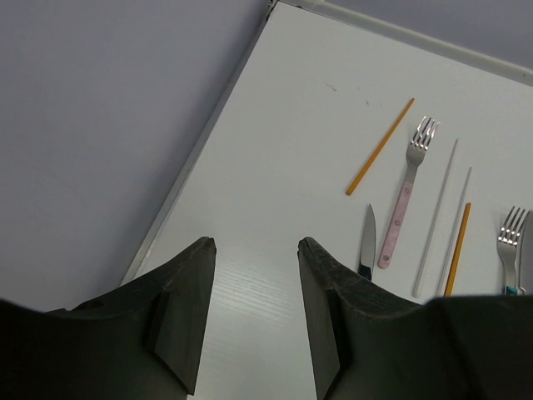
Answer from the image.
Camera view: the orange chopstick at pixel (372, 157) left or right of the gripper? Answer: right
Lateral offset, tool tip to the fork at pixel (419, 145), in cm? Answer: right by 20.9 centimeters
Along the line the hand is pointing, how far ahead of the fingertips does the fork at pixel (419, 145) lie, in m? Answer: 0.255 meters
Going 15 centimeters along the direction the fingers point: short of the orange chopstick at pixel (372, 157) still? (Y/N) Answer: Y
